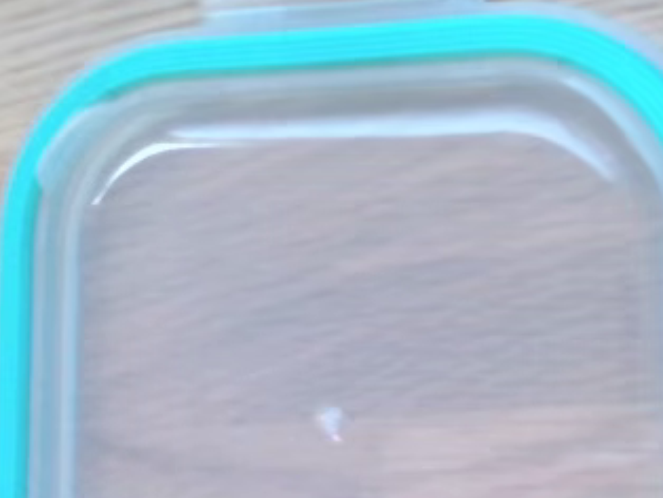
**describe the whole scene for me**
A clear, see-through piece with rounded corners and a bright turquoise band around its edge fills most of the view, looking like a food container lid. It's on a light wood-grain surface, which shows through it. The image is a bit blurry, and the piece runs out of frame at the sides and bottom.

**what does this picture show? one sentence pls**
A blurry close-up of a clear plastic-looking lid or container with a turquoise rim on a wood-grain surface.

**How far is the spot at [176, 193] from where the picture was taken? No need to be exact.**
Estimated at 219 millimetres.

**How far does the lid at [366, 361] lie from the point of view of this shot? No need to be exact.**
The lid at [366, 361] sits about 204 millimetres away.

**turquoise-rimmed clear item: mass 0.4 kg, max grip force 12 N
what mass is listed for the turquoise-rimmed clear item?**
0.4 kg

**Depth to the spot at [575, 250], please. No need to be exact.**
Looks like 191 millimetres.

